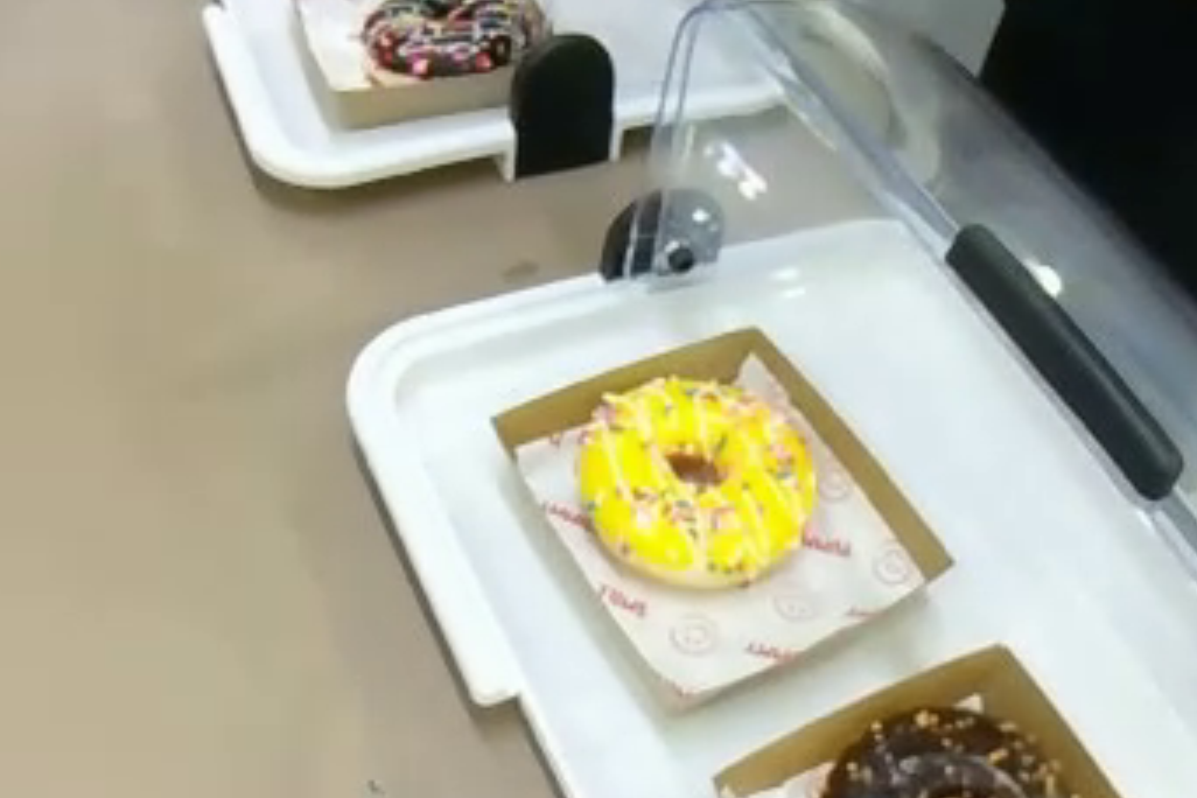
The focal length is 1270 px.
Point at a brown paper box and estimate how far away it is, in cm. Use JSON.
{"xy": [988, 673], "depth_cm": 46.0}
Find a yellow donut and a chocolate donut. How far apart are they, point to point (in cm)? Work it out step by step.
Yellow donut: pixel (694, 470), depth: about 49.5 cm
Chocolate donut: pixel (957, 771), depth: about 41.7 cm
Difference across the image: about 13.7 cm
Depth difference = 49.5 - 41.7 = 7.8 cm
Distance = sqrt(difference across the image^2 + depth difference^2) = sqrt(13.7^2 + 7.8^2) = 15.8 cm
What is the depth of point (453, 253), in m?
0.590
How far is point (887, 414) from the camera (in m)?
0.560
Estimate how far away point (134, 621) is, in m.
0.443
